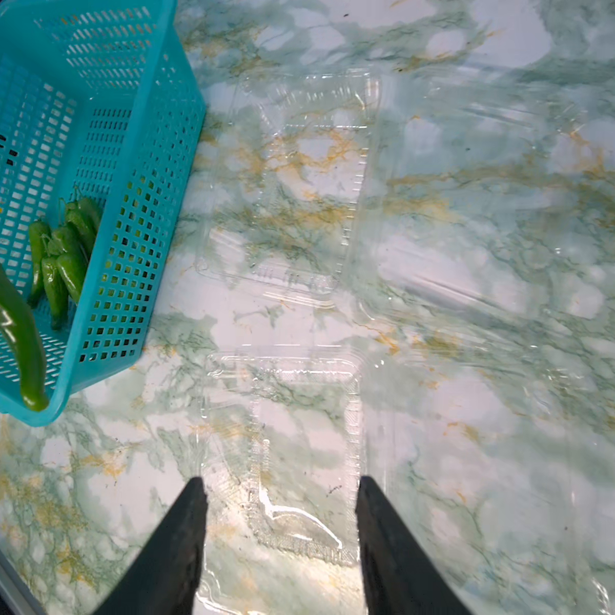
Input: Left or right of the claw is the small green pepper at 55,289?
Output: Hmm, left.
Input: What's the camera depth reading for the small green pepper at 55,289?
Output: I'd say 386mm.
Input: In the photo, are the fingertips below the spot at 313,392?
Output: Yes.
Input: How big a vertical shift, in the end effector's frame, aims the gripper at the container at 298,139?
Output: Shift 71mm up to line up.
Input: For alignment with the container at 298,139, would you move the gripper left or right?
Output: The answer is right.
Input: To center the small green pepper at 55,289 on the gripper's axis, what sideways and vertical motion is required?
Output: The gripper should go 242mm left and 73mm down.
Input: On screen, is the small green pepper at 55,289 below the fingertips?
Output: No.
